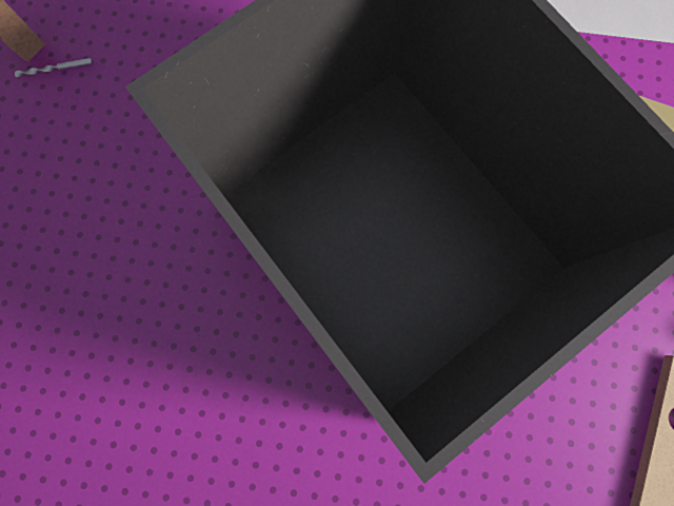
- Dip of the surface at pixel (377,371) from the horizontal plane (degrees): 0
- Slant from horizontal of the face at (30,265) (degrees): 0
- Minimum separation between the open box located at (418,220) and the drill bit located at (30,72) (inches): 6
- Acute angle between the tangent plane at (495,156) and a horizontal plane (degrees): 90
